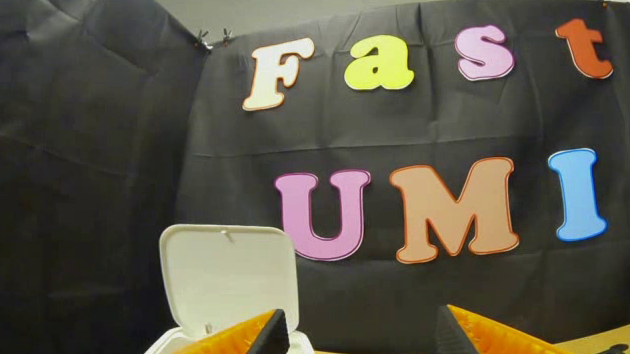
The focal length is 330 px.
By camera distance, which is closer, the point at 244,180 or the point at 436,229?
the point at 436,229

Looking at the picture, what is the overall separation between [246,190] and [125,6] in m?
0.791

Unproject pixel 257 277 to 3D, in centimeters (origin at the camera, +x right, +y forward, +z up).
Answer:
(-8.5, 42.5, -16.1)

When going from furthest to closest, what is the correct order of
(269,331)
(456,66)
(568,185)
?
(456,66) > (568,185) > (269,331)

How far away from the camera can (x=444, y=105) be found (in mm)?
839

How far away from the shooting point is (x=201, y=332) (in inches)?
16.44

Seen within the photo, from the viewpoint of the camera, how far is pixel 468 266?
0.757 meters

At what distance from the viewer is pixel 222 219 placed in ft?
3.353

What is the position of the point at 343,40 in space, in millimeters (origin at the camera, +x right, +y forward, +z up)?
(88, 1012, 541)

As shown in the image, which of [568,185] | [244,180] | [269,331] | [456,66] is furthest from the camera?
[244,180]

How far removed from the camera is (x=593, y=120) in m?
0.623

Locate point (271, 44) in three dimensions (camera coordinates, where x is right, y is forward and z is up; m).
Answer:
(-0.184, 1.122, 0.574)

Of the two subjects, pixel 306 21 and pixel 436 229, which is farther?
pixel 306 21

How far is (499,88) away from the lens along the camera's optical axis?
2.526 feet

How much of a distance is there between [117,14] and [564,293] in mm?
1558

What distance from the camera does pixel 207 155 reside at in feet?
3.595

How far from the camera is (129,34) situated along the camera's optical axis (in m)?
0.768

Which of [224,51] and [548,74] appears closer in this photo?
[548,74]

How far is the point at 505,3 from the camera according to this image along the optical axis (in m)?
0.790

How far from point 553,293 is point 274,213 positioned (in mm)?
870

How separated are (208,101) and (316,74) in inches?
17.61

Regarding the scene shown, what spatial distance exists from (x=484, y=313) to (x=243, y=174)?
0.890 m

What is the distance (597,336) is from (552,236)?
0.397m
